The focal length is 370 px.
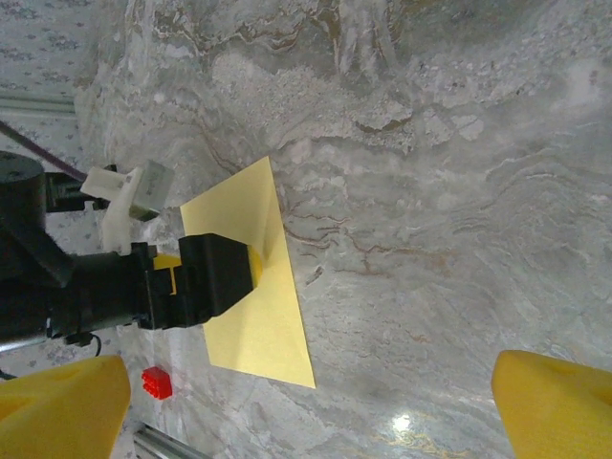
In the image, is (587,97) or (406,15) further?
(406,15)

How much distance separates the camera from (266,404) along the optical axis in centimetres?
35.4

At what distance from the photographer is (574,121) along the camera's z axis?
14.9 cm

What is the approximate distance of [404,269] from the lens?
8.60 inches

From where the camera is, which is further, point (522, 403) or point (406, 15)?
point (406, 15)

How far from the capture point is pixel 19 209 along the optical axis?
0.660ft

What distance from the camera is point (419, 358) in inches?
8.58

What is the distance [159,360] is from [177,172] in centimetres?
31.3

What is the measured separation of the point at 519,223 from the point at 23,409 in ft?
0.599

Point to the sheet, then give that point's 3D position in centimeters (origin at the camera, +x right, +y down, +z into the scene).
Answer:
[263, 325], at (-4.0, 8.7, 34.0)

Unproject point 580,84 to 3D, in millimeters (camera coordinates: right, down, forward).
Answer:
(108, -57, 146)

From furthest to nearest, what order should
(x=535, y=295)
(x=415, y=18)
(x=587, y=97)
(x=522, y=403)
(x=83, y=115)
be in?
(x=83, y=115) → (x=415, y=18) → (x=535, y=295) → (x=587, y=97) → (x=522, y=403)

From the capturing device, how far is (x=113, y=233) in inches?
11.25

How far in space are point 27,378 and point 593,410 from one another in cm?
11.0

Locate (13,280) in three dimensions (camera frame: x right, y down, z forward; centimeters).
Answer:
(-17.8, 3.1, 22.5)

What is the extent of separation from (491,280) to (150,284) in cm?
21.1

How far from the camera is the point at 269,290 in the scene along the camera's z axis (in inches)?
12.84

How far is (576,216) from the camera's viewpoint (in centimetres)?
15.2
